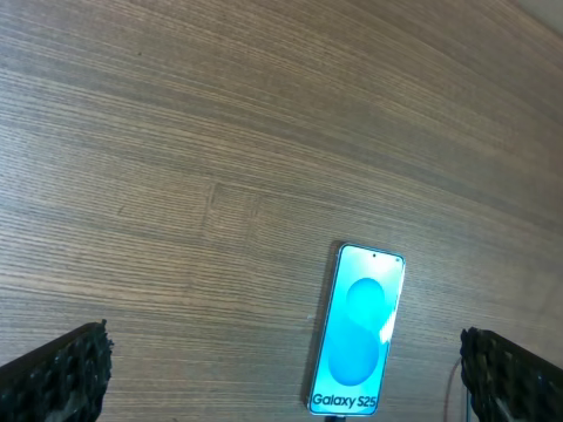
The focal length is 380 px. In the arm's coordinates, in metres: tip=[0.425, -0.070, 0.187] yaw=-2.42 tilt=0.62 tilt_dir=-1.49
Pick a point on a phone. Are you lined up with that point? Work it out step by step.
Phone: pixel (370, 269)
Where the gripper would land if lowered vertically: (183, 264)
Error right in the picture ≈ 0.160 m
Error up in the picture ≈ -0.007 m
Picture right, in the arm's axes = (cos(yaw), sin(yaw)) = (cos(-2.42), sin(-2.42)) = (-0.751, -0.661)
Picture up, in the arm's axes = (-sin(yaw), cos(yaw)) = (0.661, -0.751)
Move = error right * picture right + error up * picture up = 0.160 * (-0.751, -0.661) + (-0.007) * (0.661, -0.751) = (-0.125, -0.101) m
New position = tip + move = (0.425, -0.070) + (-0.125, -0.101) = (0.300, -0.171) m
Distance to move = sqrt((-0.125)^2 + (-0.101)^2) = 0.161 m
Lined up (within 0.02 m)? 0.161 >= 0.02, so no
